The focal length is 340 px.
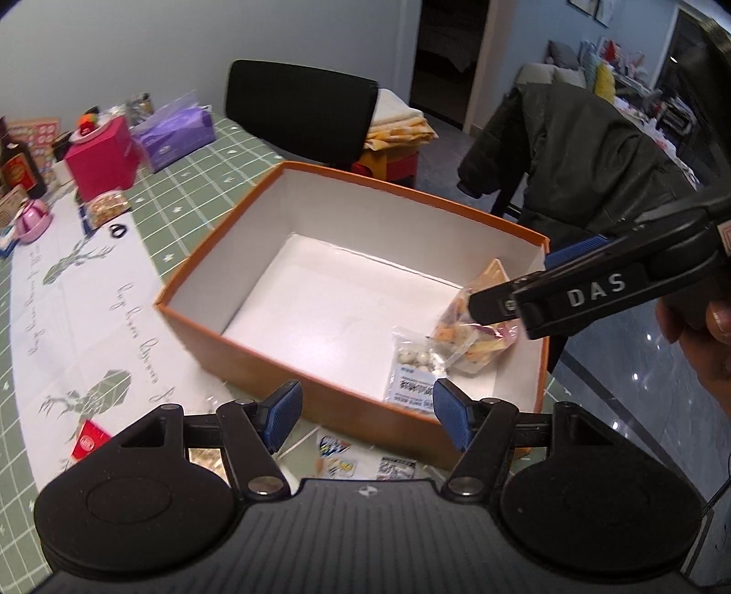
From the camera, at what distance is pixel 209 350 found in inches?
9.86

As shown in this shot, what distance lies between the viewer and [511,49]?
1.60 metres

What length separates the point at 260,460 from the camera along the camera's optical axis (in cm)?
6.9

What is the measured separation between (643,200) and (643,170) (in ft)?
0.19

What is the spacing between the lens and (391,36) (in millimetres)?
994

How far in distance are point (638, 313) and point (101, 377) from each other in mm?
2033

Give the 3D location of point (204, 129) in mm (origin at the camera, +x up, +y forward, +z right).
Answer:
(347, 553, -320)

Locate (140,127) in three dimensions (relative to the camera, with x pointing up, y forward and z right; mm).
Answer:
(335, 471, -424)

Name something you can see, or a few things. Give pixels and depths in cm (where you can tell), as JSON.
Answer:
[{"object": "orange box", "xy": [256, 361], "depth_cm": 22.1}, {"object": "red carton", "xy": [103, 158], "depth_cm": 42.9}, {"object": "pink round container", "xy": [32, 220]}, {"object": "purple tissue pack", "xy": [176, 137], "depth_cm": 51.6}, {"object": "dark bottle", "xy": [18, 165]}]

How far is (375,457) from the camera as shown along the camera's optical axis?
9.91 inches

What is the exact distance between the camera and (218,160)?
54.8 centimetres

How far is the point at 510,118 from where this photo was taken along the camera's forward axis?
2.050ft

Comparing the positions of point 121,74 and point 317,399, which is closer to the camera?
point 317,399

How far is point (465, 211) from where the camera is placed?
316 millimetres

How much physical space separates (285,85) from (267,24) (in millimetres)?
375

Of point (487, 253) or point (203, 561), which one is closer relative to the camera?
point (203, 561)

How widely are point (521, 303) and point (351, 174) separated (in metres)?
0.26

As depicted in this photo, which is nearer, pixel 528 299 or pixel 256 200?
pixel 528 299
